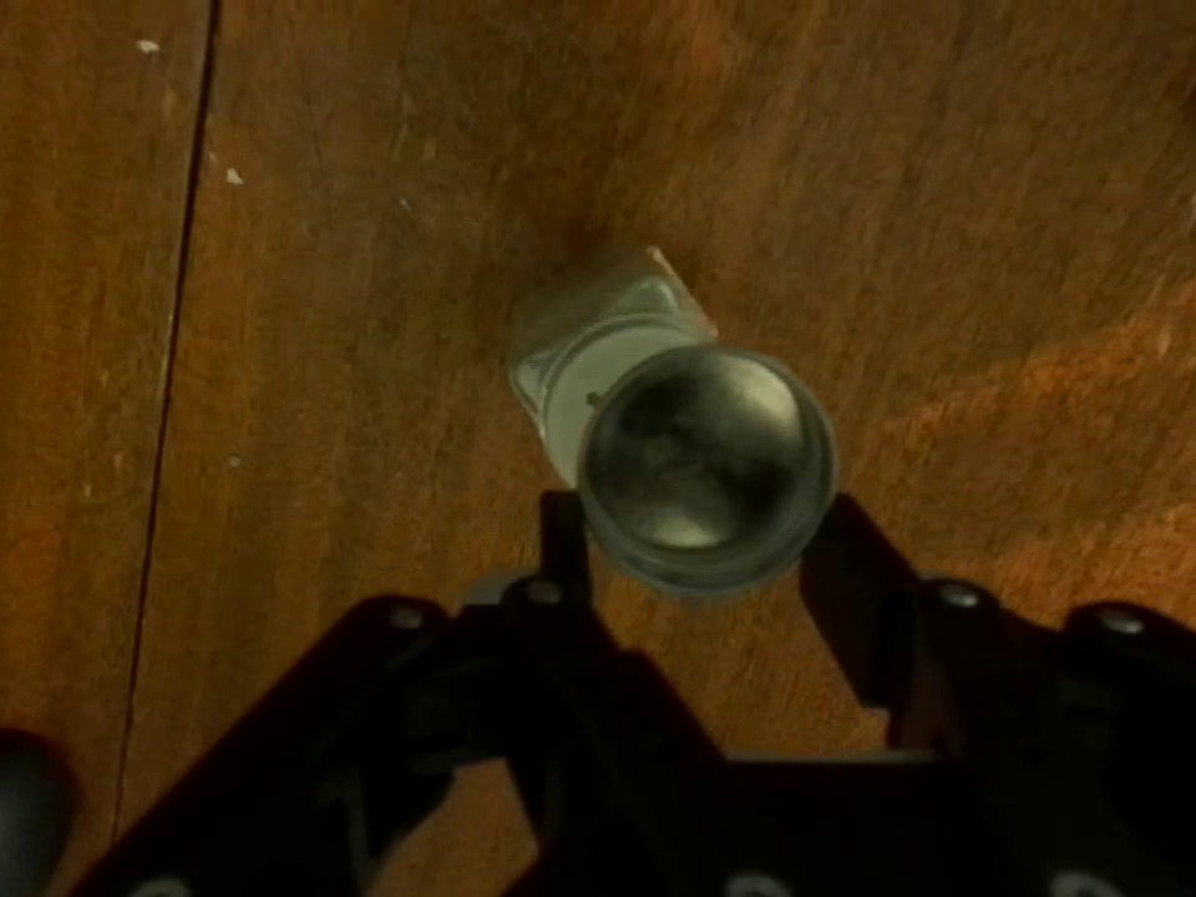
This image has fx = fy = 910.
Judging by the image, how wide do you think the round grey lid is? Use centimetres. Number only.
4.2

What's the distance from my viewpoint to the round grey lid? Use centimetres. Number only.
15.8

